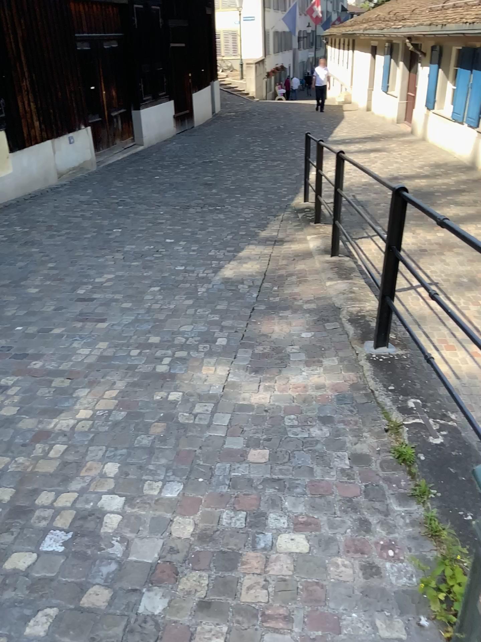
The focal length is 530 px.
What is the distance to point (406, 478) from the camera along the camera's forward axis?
2.20 m

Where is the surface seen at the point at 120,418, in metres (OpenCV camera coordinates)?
(-0.61, 0.50, 2.69)

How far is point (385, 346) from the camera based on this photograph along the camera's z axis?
3262mm

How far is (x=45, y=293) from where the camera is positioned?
4.56m

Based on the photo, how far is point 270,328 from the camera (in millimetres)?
3707

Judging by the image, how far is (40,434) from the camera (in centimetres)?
259

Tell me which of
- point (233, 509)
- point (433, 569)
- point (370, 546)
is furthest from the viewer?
point (233, 509)

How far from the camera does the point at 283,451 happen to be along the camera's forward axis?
7.92ft

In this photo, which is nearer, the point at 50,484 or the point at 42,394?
the point at 50,484

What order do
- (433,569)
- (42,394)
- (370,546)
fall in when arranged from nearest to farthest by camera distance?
(433,569) → (370,546) → (42,394)

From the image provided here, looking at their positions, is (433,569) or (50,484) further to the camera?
(50,484)

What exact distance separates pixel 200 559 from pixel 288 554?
12.0 inches

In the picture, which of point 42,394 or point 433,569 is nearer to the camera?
point 433,569

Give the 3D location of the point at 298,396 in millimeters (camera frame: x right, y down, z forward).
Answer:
(303, 413, 2857)

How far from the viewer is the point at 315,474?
89.0 inches

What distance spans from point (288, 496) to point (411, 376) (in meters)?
1.16

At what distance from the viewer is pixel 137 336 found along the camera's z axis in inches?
144

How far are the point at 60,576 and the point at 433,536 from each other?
51.3 inches

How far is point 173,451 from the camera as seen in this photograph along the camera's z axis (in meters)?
2.44

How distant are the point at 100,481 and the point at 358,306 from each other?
239 cm

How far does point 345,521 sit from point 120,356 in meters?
1.86

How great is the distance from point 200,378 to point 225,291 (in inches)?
58.5

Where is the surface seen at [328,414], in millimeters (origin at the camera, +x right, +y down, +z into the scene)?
(437, 476, 2686)
